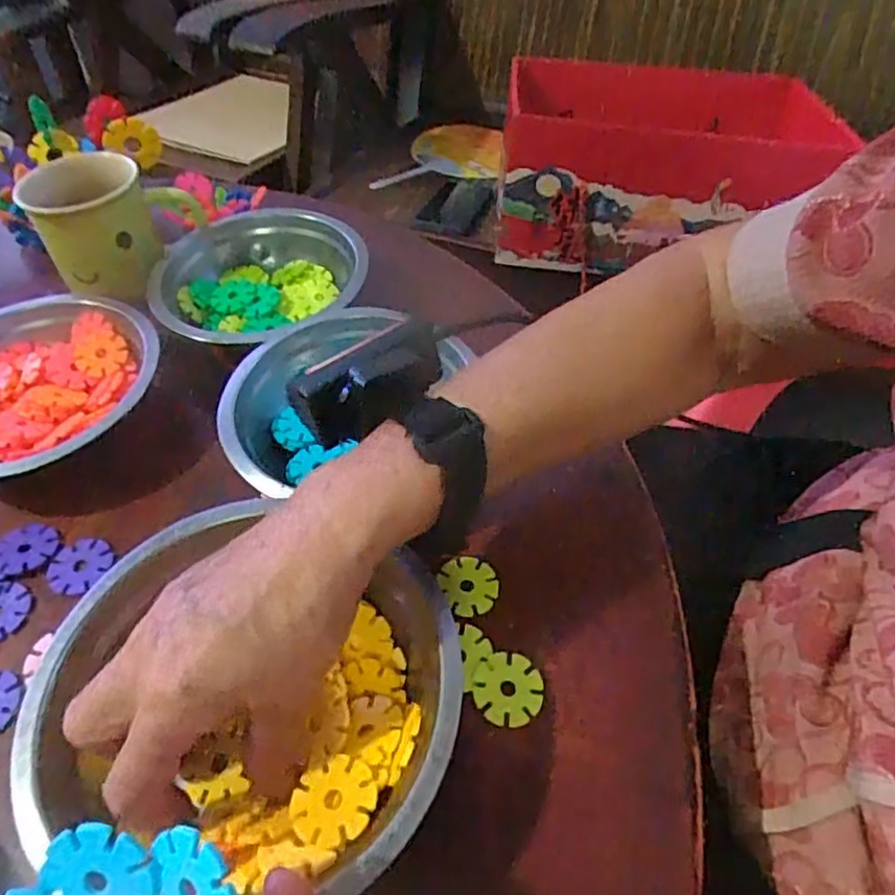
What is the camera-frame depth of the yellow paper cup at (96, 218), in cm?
48.3
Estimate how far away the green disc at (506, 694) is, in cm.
30.2
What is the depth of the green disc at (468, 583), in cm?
33.7
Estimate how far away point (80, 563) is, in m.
0.352
